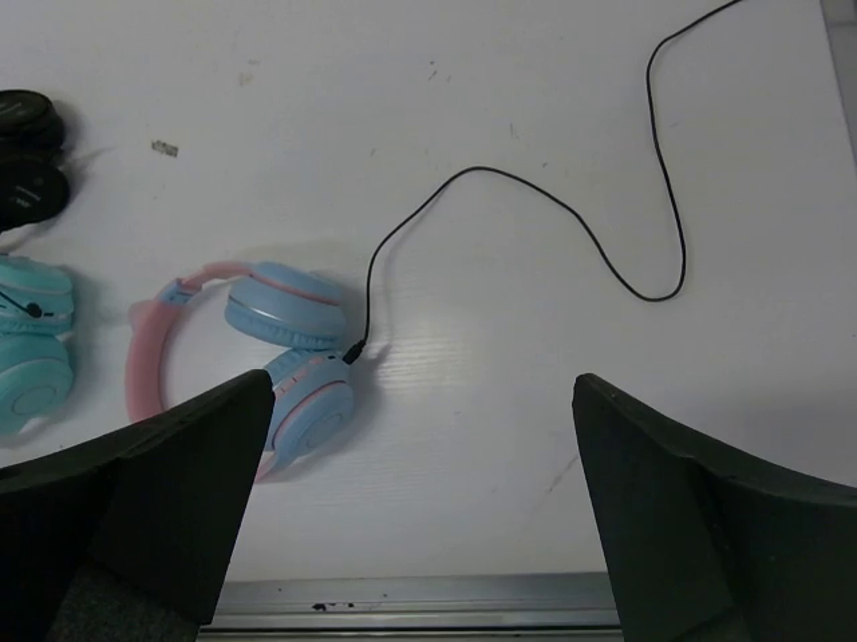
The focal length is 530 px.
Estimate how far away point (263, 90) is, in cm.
47.1
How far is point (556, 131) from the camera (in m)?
0.412
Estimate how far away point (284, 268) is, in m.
0.380
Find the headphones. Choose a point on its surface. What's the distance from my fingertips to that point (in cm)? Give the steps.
Where the fingertips would meet: at (419, 384), depth ≈ 14.9 cm
Headphones: at (34, 187), depth ≈ 46.8 cm
Forward = object depth - fingertip depth = 46.8 - 14.9 = 31.9 cm
Right of the fingertips ≈ -36.0 cm
Down from the fingertips ≈ -13.6 cm
Distance = sqrt(forward^2 + right^2 + down^2) = sqrt(31.9^2 + (-36.0)^2 + (-13.6)^2) = 50.0 cm
